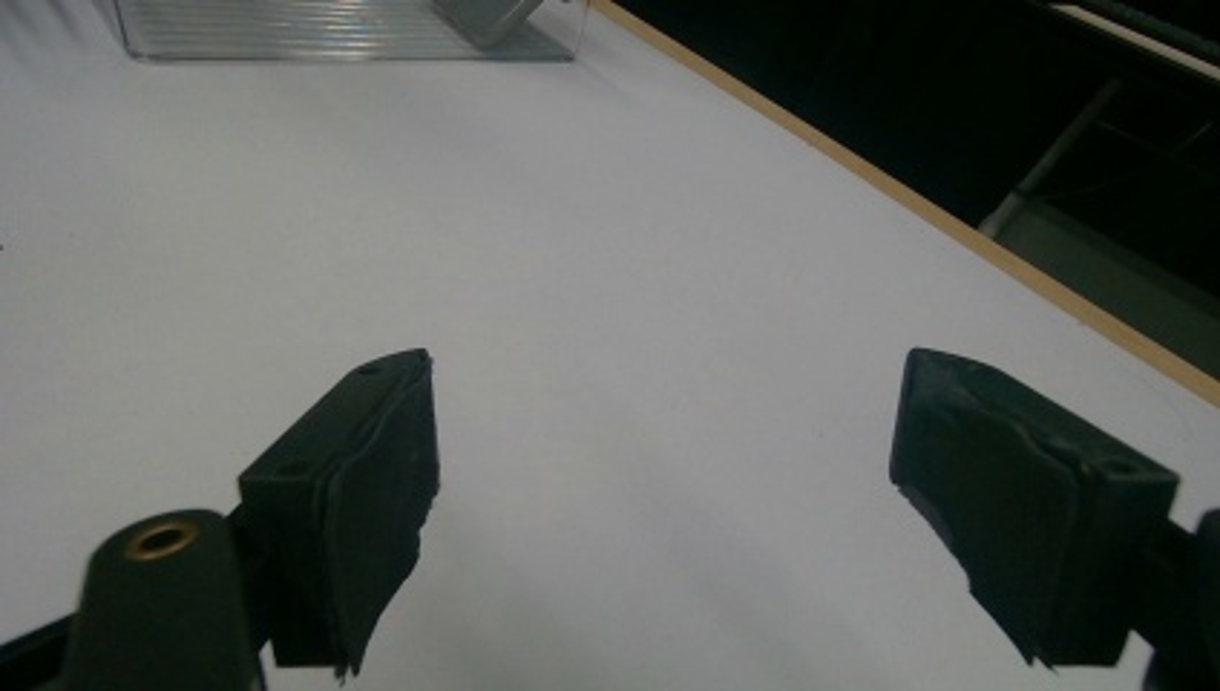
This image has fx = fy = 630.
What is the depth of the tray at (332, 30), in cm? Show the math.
Physical size ≈ 25.0 cm
Edges: (122, 31), (579, 31)
Size in pixels = 579 − 122 = 457 px
Distance = focal length × physical size / size in pixels = 630 × 25.0 / 457 = 34.5 cm
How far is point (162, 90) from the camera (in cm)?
25.8
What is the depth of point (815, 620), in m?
0.170
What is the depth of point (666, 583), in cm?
16.6
